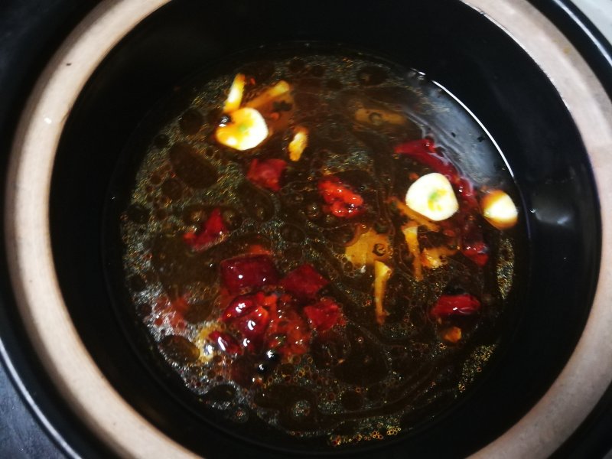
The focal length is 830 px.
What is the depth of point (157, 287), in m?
0.313
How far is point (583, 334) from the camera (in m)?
0.277
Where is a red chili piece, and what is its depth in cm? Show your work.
Pixel: (248, 272)
Opposite edges: (221, 275), (275, 268)
Span in the image = √((275 − 221)² + (275 − 268)²) = 54 px
True span ≈ 2.1 cm
Distance from the camera = focal length × true span ÷ span in the image = 830 × 2.1 ÷ 54 = 32.3 cm
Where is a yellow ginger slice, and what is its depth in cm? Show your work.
Pixel: (380, 289)
Opposite edges: (379, 324), (381, 262)
Span in the image = √((381 − 379)² + (324 − 262)²) = 62 px
True span ≈ 2.4 cm
Distance from the camera = focal length × true span ÷ span in the image = 830 × 2.4 ÷ 62 = 32.1 cm
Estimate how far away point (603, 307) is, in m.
0.277
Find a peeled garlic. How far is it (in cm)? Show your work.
Pixel: (432, 197)
Opposite edges: (410, 186), (457, 209)
Span in the image = √((457 − 410)² + (209 − 186)²) = 52 px
True span ≈ 2.1 cm
Distance from the camera = focal length × true span ÷ span in the image = 830 × 2.1 ÷ 52 = 33.5 cm
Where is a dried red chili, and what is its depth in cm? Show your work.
Pixel: (455, 305)
Opposite edges: (429, 311), (480, 302)
Span in the image = √((480 − 429)² + (311 − 302)²) = 52 px
True span ≈ 2.0 cm
Distance from the camera = focal length × true span ÷ span in the image = 830 × 2.0 ÷ 52 = 31.9 cm
